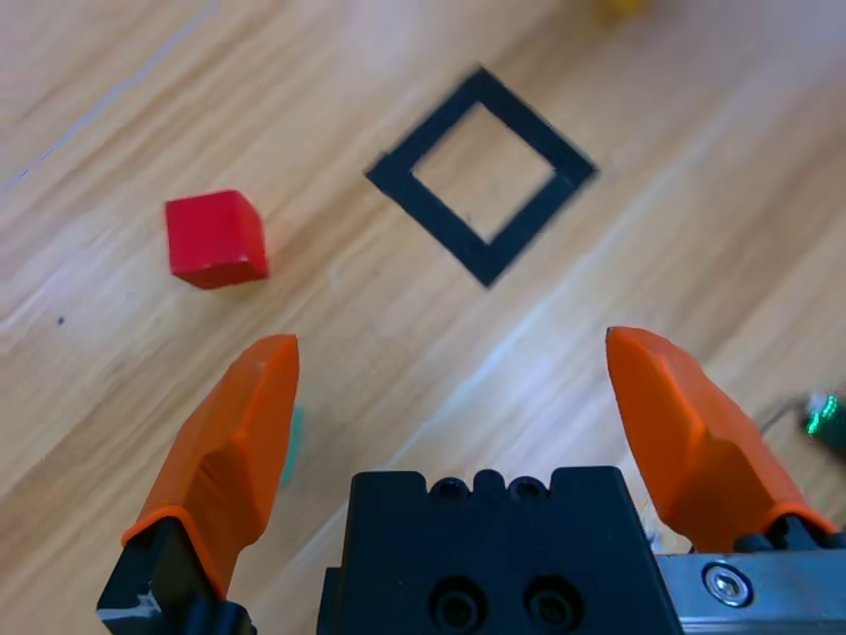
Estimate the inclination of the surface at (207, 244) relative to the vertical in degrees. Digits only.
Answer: 89
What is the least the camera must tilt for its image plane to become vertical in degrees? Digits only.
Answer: 81
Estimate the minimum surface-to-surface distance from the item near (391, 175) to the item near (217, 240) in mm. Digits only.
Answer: 68
